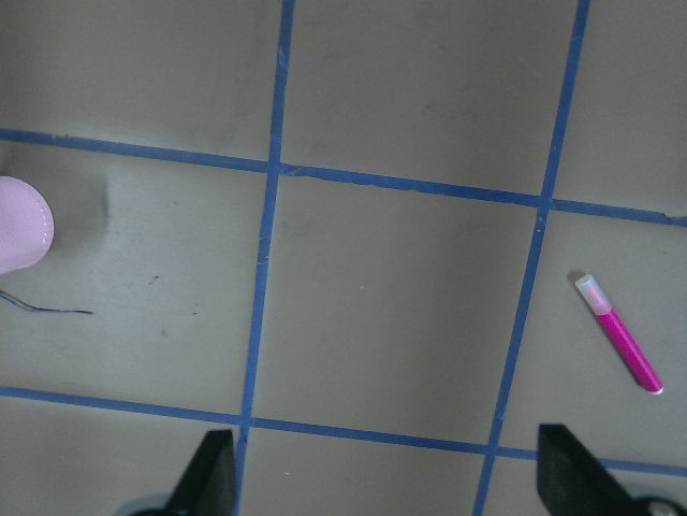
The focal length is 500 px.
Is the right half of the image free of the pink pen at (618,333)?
No.
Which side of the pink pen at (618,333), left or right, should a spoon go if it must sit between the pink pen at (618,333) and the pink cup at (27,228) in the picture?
Left.
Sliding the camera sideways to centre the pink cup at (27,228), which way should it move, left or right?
Left.
